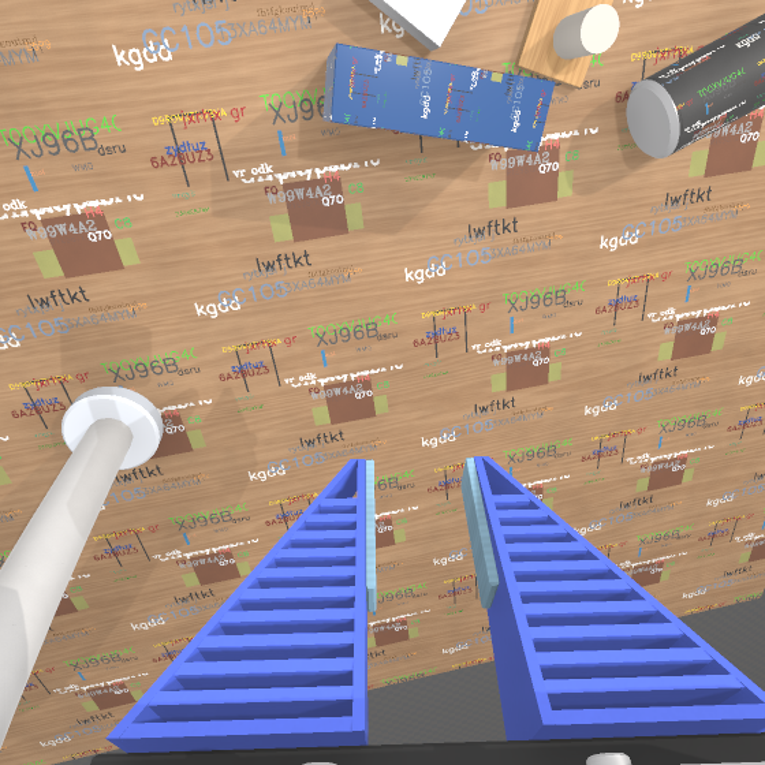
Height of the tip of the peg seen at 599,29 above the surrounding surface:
1.8 inches
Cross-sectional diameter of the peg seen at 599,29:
1.2 inches
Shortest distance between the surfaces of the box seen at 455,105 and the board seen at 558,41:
0.7 inches
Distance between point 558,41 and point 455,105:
5.5 inches
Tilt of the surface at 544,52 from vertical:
90°
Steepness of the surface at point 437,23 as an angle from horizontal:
0°
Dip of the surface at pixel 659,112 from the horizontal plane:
89°
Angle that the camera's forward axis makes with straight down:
29°
